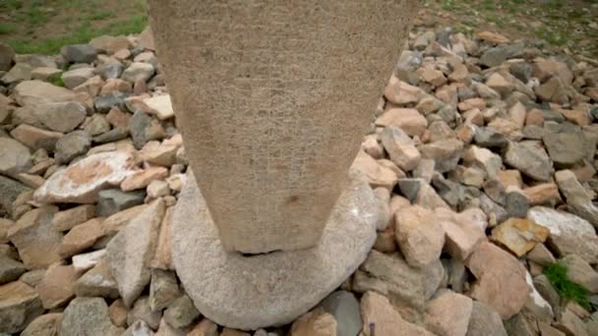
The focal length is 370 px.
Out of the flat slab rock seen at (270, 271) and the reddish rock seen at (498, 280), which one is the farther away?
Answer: the reddish rock
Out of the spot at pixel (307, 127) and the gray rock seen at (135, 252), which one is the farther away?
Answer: the gray rock seen at (135, 252)
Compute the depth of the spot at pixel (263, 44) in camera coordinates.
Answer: 76.6 centimetres
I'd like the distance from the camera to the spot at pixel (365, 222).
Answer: 144.2 centimetres
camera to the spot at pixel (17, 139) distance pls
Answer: 206.8 centimetres
